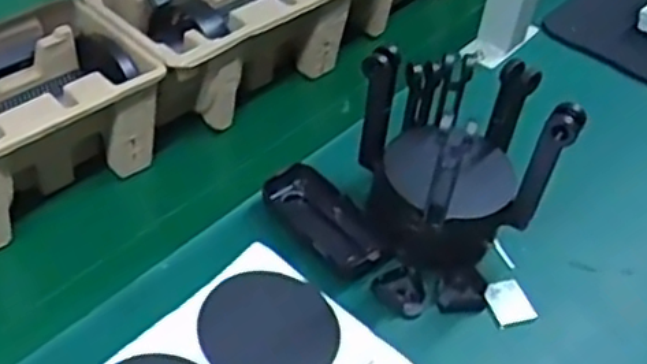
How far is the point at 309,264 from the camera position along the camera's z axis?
613 millimetres

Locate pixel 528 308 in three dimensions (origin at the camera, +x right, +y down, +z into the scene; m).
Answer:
(0.150, 0.093, 0.624)

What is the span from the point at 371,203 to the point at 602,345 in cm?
19.4

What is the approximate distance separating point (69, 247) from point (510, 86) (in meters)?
0.381

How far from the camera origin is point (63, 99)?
0.602 meters

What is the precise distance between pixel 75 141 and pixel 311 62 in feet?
0.833

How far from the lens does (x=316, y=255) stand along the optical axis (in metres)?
0.626

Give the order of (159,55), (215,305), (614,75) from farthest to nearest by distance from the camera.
(614,75) → (159,55) → (215,305)

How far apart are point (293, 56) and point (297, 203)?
0.653 feet

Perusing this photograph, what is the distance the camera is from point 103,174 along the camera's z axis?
695 millimetres

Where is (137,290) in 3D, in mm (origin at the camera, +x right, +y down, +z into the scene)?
(-145, 84, 628)

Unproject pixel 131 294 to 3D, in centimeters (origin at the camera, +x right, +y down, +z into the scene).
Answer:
(-14.9, 8.7, 62.7)

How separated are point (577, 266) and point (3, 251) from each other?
0.458 meters

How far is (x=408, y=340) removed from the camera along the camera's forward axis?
0.593 meters

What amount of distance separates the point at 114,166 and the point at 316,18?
246mm

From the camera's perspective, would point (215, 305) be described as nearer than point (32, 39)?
Yes

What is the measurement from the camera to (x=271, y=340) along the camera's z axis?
1.820 feet

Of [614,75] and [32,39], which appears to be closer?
[32,39]

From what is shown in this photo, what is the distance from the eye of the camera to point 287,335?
0.562 m

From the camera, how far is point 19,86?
65.0cm

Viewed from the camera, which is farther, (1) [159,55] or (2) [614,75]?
(2) [614,75]

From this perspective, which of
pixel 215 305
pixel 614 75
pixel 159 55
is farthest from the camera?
pixel 614 75

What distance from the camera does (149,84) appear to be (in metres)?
0.638
